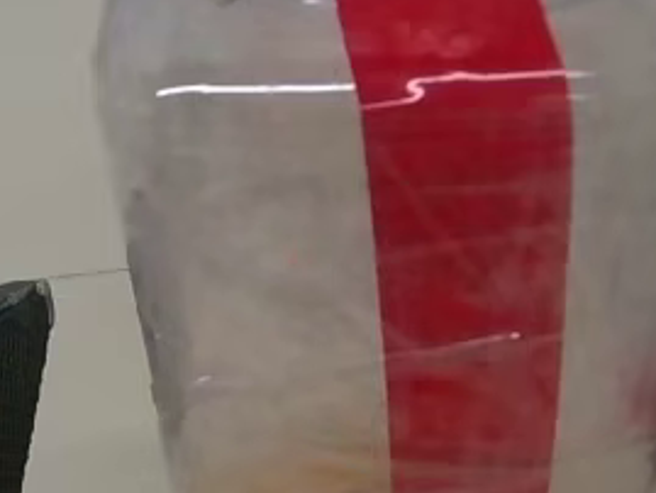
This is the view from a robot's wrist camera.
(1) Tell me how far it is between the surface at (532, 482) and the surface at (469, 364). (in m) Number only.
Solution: 0.014
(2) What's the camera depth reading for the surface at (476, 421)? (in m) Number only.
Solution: 0.076
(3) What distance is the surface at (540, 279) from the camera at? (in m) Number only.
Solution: 0.079
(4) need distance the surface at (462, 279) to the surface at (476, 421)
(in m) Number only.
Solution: 0.011
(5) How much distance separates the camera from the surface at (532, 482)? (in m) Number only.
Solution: 0.082
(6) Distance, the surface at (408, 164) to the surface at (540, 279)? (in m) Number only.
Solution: 0.016
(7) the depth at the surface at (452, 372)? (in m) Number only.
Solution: 0.075
